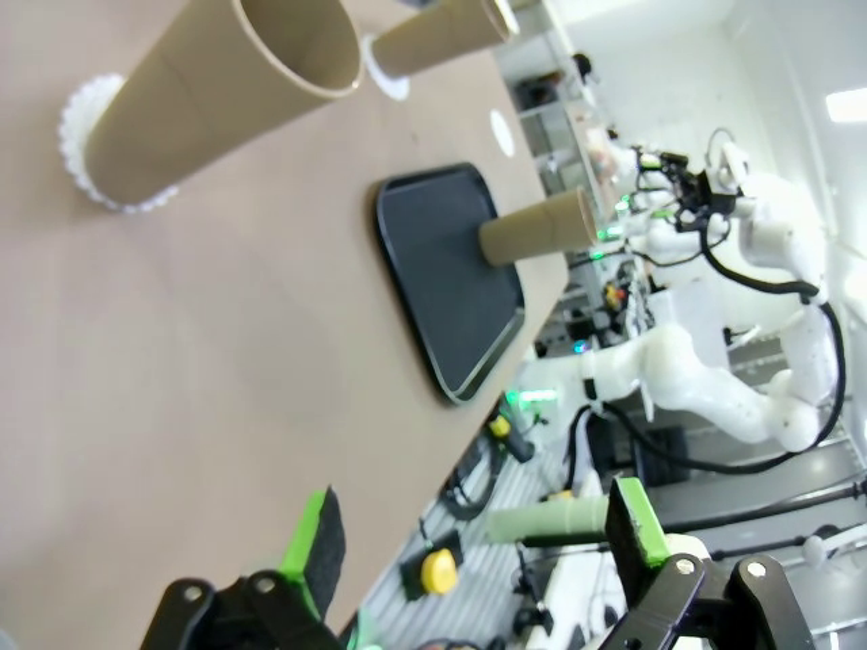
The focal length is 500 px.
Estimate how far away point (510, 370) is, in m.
0.711
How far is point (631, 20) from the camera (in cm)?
350.7
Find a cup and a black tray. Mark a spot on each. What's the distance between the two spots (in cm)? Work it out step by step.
Cup: at (556, 224), depth: about 63.8 cm
Black tray: at (462, 304), depth: about 61.4 cm
Difference in the image plane: about 16.8 cm
Depth difference = 63.8 - 61.4 = 2.4 cm
Distance = sqrt(difference in the image plane^2 + depth difference^2) = sqrt(16.8^2 + 2.4^2) = 17.0 cm
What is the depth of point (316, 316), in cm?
38.8
